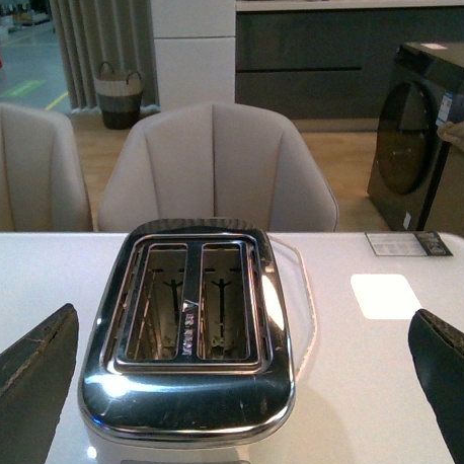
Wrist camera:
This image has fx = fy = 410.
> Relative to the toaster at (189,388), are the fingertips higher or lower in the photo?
The fingertips are higher in the photo.
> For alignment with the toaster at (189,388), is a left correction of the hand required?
yes
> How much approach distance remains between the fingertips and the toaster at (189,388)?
Close to 104 mm.
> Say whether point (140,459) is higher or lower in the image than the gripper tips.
In the image, point (140,459) appears lower than the gripper tips.
